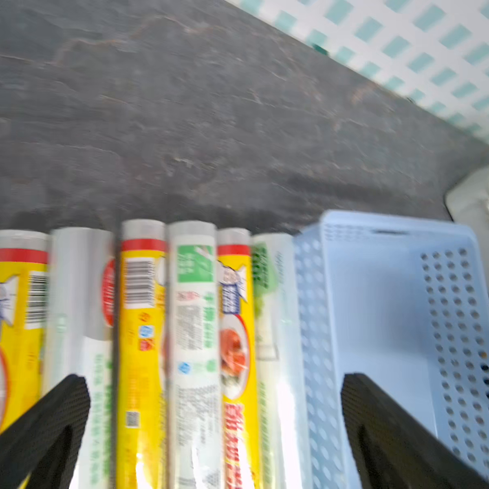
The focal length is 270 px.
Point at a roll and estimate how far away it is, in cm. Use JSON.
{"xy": [194, 347], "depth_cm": 23.1}
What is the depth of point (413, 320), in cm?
38.6
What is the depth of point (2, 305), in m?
0.193
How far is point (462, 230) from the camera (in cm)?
33.9
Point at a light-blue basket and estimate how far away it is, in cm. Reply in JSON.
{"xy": [395, 308], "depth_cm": 37.8}
